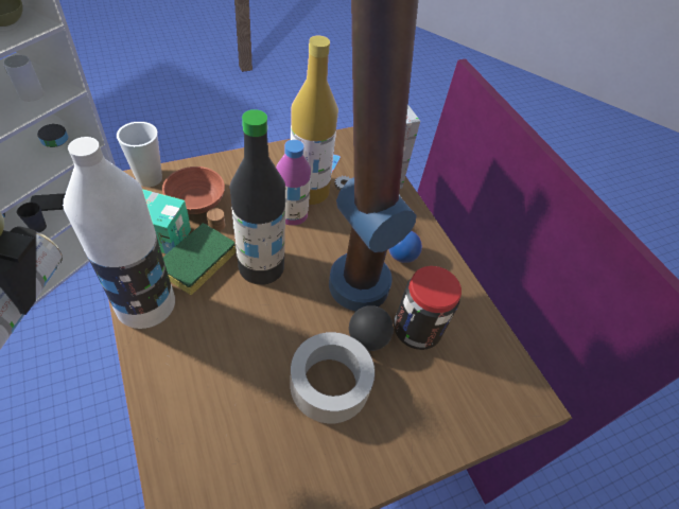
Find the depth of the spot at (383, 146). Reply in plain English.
The camera is separated from the spot at (383, 146) by 21.4 inches.
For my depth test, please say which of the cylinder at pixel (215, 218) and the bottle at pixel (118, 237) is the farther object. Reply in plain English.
Measured from the camera, the farther of the cylinder at pixel (215, 218) and the bottle at pixel (118, 237) is the cylinder.
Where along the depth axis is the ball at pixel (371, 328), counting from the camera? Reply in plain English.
Relative to the camera, the ball at pixel (371, 328) sits at a depth of 28.0 inches.
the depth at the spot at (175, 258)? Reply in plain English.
The camera is separated from the spot at (175, 258) by 31.3 inches.
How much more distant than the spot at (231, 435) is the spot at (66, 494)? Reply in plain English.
The spot at (66, 494) is farther from the camera than the spot at (231, 435) by 29.2 inches.
